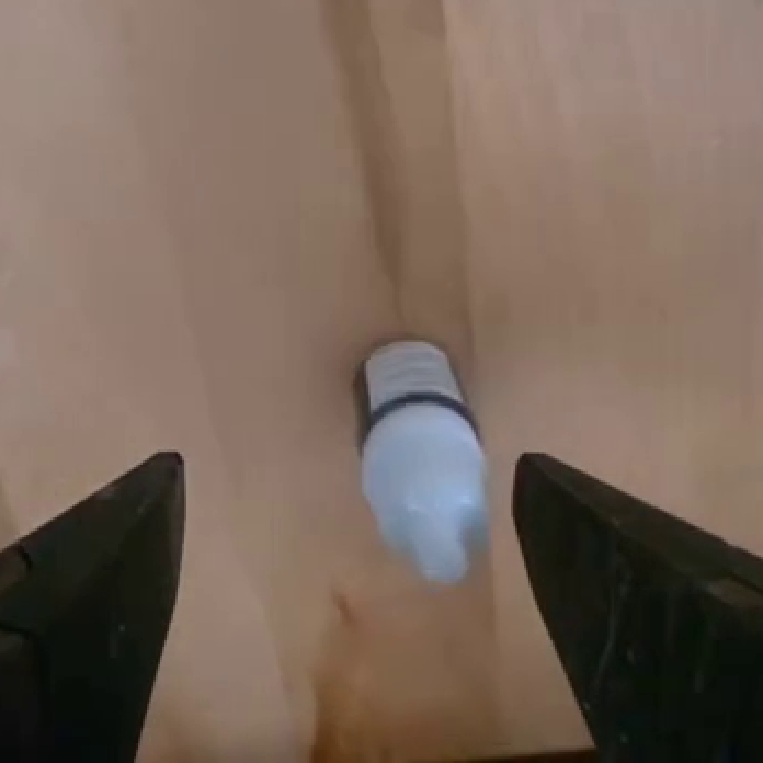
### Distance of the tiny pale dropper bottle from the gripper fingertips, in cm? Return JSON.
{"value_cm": 1.6}

